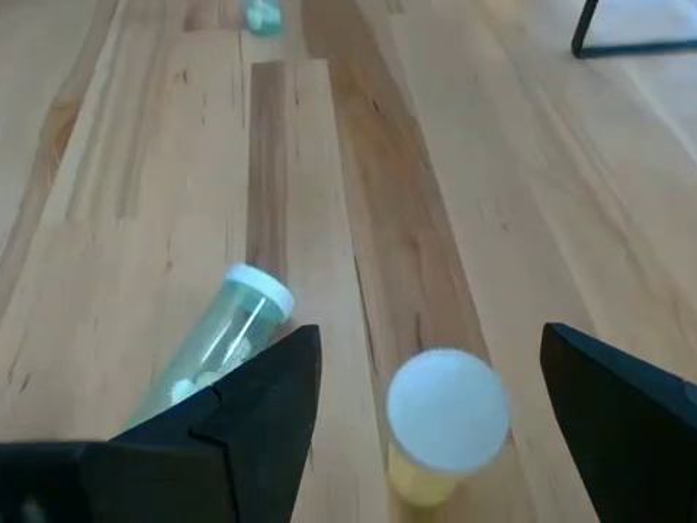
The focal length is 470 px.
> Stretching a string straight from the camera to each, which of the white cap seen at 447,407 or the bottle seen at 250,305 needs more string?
the bottle
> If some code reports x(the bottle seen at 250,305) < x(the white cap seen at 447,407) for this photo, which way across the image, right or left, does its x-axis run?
right
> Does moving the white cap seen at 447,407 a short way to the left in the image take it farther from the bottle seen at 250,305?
no
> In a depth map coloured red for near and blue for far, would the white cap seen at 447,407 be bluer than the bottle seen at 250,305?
no
